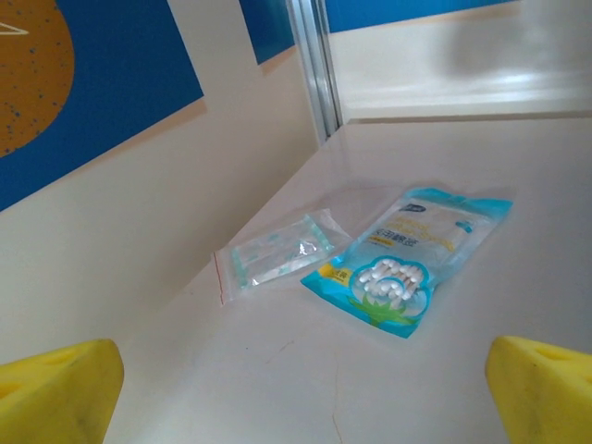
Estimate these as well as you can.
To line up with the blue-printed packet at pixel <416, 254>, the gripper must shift right.
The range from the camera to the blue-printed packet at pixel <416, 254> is 280 millimetres.
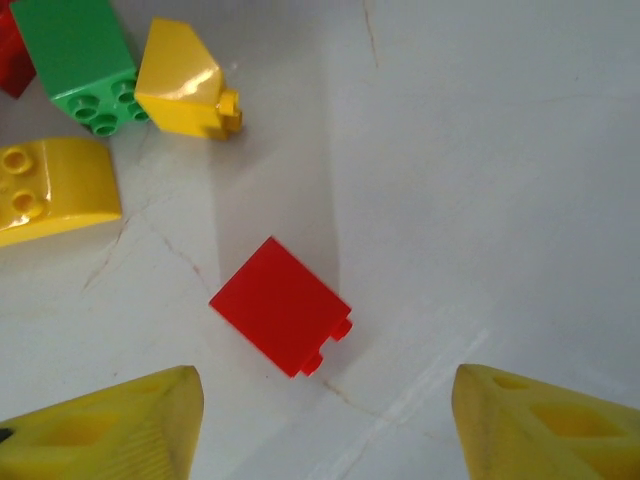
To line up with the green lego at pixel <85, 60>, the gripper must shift left.
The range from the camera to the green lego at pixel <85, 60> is 137 millimetres.
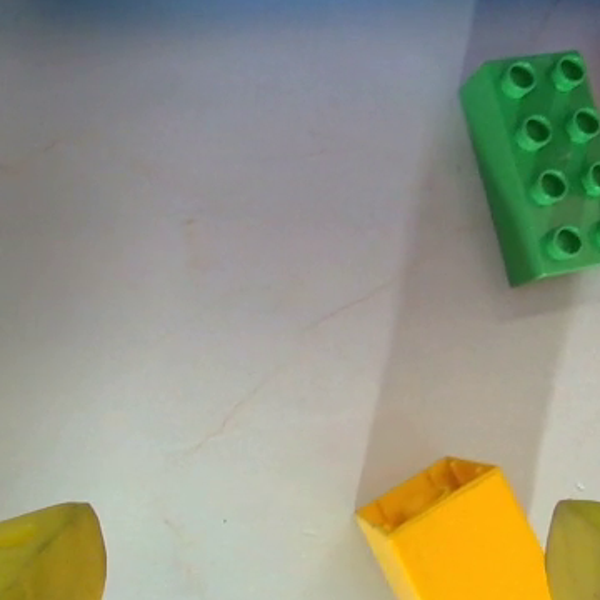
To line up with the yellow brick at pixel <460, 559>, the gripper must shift right.
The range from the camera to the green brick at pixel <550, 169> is 181 millimetres.
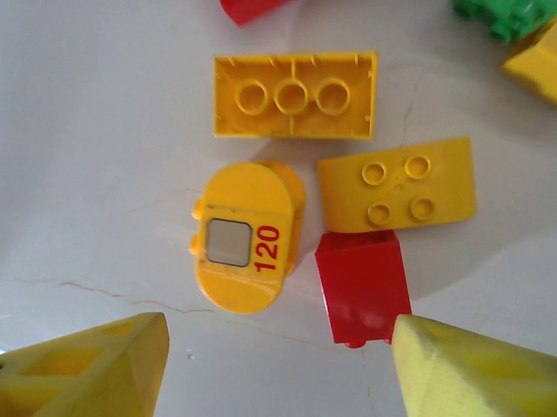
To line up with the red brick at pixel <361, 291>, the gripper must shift right.
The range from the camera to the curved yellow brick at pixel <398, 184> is 131 millimetres.
